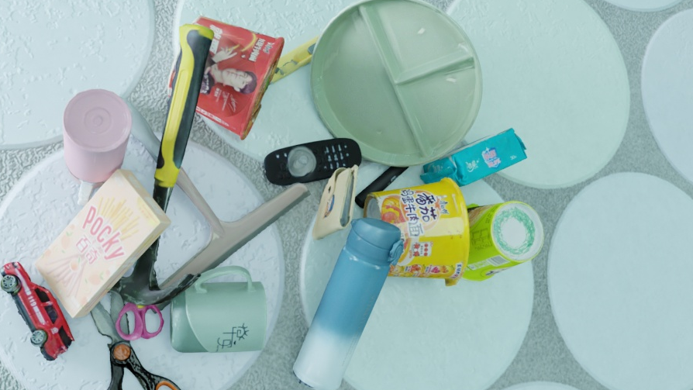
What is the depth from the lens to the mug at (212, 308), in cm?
83.9
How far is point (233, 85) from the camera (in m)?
0.828
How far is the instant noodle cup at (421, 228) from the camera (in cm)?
92.7
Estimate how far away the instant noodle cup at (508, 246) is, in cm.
96.6
